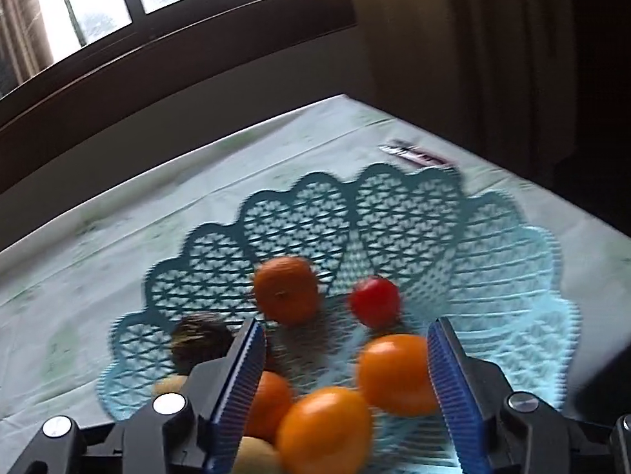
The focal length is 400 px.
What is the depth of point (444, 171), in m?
0.214
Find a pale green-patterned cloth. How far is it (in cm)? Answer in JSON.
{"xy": [44, 305], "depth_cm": 31.5}
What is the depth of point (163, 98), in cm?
68.0
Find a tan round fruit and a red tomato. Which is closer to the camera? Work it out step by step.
Tan round fruit: at (255, 467), depth: about 12.4 cm
Red tomato: at (373, 299), depth: about 20.0 cm
Comparison: 12.4 < 20.0
Closer to the camera: tan round fruit
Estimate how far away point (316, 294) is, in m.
0.218
